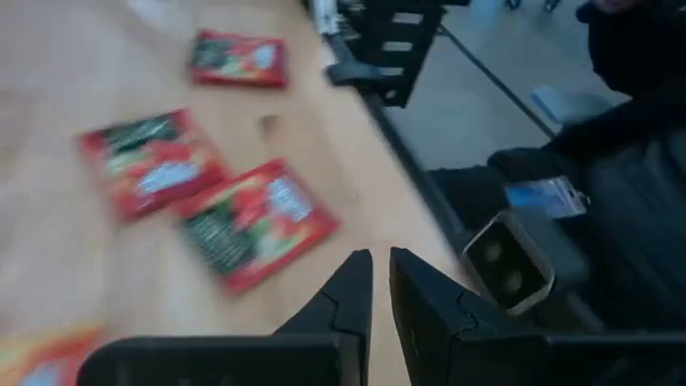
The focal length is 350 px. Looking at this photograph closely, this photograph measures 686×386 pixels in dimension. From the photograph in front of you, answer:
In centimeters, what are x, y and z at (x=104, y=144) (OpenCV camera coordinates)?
(-14.8, -3.2, 21.1)

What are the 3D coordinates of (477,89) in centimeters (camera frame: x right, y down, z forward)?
(75.8, -61.6, 199.6)

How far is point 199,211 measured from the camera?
7.54 inches

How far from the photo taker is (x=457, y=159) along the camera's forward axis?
1522 millimetres

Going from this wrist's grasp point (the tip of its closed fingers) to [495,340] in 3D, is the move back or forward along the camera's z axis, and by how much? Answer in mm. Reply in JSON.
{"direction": "back", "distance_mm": 63}

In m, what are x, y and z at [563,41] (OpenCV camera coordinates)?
(1.818, -1.297, 2.876)

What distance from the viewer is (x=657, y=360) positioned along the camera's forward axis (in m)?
0.04

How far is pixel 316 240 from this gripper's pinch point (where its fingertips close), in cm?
9.0

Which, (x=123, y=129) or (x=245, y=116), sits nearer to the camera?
(x=123, y=129)

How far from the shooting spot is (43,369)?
5.21 inches

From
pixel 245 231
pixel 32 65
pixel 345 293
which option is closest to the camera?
pixel 345 293

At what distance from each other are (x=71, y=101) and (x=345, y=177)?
193 mm

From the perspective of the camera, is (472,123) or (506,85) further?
(506,85)

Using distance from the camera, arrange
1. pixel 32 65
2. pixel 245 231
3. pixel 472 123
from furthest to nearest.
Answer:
pixel 472 123
pixel 32 65
pixel 245 231

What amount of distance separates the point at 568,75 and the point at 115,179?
2915mm

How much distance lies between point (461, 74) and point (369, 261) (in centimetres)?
224.1

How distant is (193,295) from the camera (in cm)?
16.5

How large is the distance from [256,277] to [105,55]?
0.23m

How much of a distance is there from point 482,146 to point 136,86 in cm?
160.2

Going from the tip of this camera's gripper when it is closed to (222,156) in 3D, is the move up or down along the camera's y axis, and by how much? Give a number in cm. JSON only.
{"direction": "up", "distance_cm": 4.5}

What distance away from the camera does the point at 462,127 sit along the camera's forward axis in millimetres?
1704

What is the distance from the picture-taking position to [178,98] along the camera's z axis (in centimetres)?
25.7

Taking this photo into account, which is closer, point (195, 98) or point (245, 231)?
point (245, 231)

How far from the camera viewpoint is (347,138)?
0.27 meters

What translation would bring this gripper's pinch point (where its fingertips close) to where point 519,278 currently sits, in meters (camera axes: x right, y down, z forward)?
(0.074, 0.021, 0.059)

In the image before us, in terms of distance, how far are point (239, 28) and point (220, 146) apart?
0.18 metres

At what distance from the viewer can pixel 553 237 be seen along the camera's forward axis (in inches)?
6.44
